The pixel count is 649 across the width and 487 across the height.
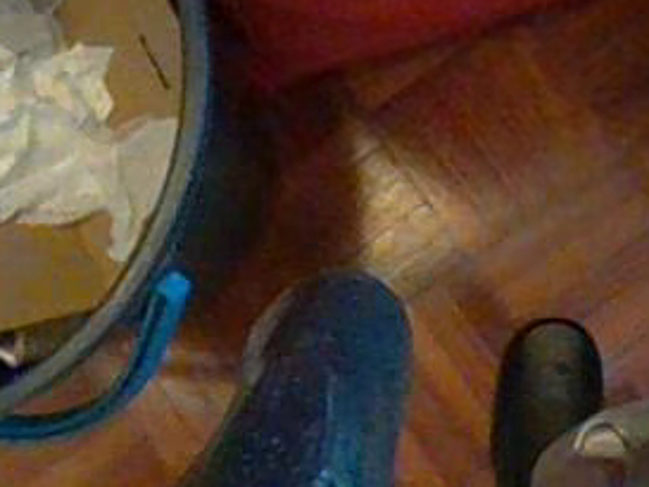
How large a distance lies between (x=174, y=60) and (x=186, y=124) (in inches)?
3.69

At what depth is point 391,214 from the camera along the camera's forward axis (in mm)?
641

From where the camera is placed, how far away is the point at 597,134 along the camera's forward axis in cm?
61.9

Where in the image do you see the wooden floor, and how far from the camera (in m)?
(498, 165), 0.630 m

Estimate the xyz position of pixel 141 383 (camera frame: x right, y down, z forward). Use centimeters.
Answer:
(-7.8, 6.1, 42.2)

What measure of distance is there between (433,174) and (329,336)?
1.837 feet

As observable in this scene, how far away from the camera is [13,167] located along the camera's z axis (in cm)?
50.3

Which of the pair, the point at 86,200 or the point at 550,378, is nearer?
the point at 86,200

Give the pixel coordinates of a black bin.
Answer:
[174,67]

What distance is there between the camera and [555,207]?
623mm

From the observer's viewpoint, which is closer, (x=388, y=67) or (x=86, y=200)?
(x=86, y=200)

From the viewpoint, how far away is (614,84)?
619 mm

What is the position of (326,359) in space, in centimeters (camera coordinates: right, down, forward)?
(0.0, 1.0, 8.0)

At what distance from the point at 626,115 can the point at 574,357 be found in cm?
16.6

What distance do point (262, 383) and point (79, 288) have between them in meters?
0.460

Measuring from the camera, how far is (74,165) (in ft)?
1.640

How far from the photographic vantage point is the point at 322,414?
0.236ft

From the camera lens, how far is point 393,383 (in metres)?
0.086

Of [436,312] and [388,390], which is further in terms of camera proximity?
[436,312]
